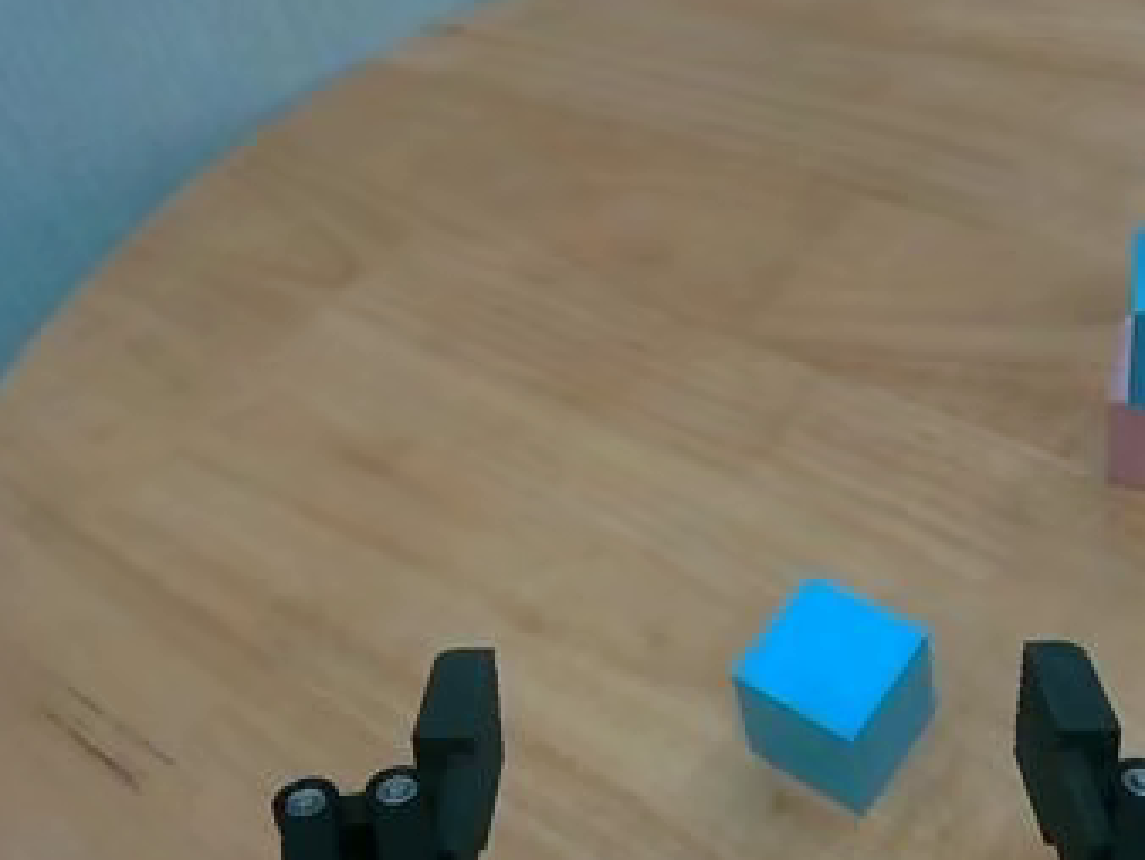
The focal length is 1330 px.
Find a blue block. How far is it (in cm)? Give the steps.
Location: (838, 678)
Edge pixels: (755, 642), (916, 736)
Span in the image = √((916 - 755)² + (736 - 642)²) = 186 px
True span ≈ 4.0 cm
Distance from the camera = focal length · true span / span in the image = 1330 · 4.0 / 186 = 28.6 cm
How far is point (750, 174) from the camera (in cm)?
45.2
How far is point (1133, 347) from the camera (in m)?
0.295
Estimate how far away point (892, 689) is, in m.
0.265
